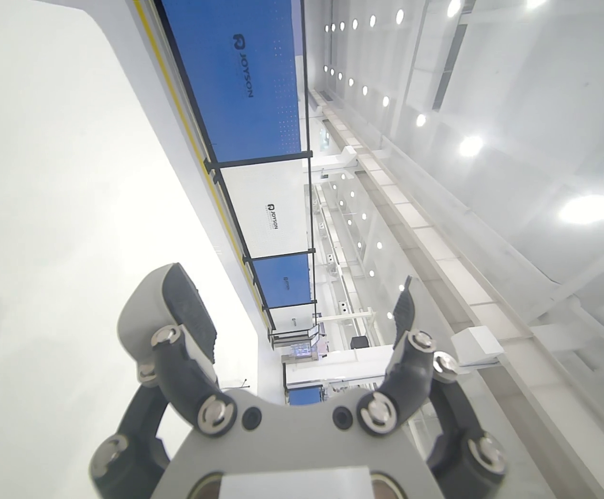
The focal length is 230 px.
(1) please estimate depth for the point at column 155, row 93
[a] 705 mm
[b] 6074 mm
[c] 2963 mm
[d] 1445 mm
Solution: d
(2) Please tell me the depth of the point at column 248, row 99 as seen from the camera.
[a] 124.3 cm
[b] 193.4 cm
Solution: b
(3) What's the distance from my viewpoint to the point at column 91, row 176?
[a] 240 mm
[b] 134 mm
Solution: a
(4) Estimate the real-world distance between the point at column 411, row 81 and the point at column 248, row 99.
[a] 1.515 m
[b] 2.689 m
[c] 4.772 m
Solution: c
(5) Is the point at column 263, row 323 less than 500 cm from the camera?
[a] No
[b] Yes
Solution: b
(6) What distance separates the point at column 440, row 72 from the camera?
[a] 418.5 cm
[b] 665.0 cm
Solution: a
